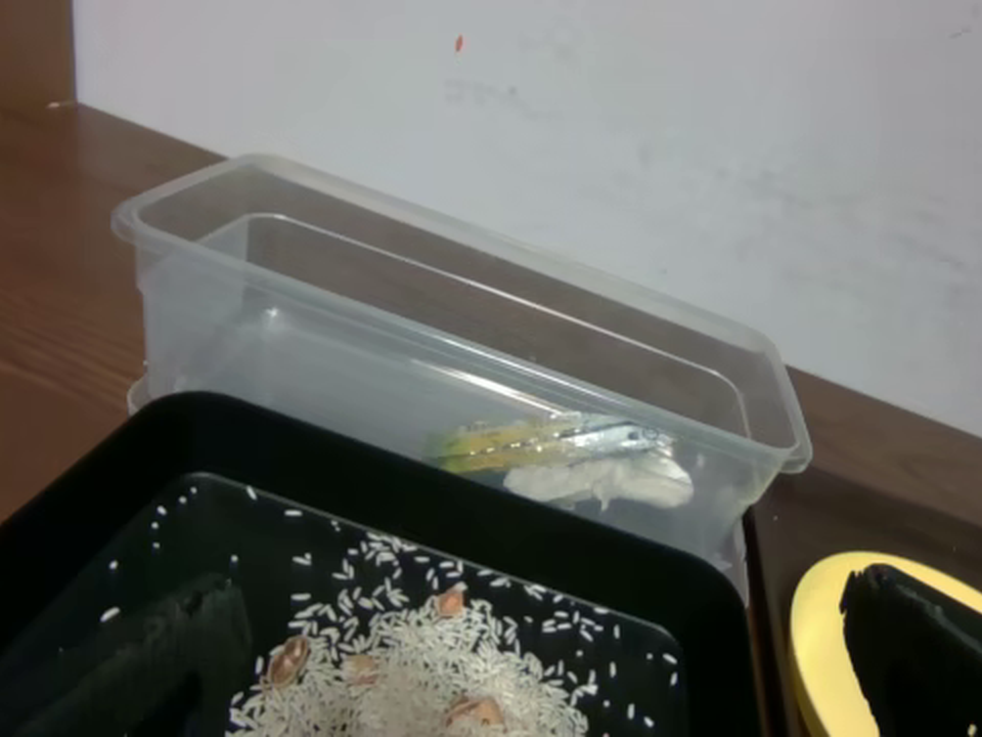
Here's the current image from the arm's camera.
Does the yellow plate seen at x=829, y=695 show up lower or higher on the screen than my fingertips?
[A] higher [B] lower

B

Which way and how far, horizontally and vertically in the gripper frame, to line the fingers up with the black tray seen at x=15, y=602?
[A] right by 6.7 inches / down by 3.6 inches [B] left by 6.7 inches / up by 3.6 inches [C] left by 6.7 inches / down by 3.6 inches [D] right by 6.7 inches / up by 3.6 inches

C

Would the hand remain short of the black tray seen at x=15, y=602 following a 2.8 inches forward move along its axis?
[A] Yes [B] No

A

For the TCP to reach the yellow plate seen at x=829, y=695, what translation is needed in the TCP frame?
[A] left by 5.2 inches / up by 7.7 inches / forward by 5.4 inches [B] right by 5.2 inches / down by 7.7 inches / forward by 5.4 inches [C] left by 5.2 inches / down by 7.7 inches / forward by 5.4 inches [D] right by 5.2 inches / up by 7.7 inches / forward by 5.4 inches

B

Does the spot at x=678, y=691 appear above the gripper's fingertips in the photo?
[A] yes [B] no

B

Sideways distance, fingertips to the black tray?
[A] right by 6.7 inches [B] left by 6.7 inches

B

